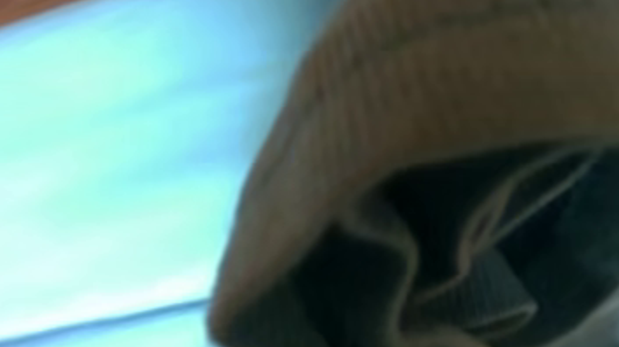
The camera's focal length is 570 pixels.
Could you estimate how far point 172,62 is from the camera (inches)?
6 inches
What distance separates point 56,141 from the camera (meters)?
0.17 meters
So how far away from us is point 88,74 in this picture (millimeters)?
155 millimeters
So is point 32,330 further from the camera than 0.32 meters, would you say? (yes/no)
No
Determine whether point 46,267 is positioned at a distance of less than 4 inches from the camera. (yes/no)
No
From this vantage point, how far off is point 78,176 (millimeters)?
172 millimeters
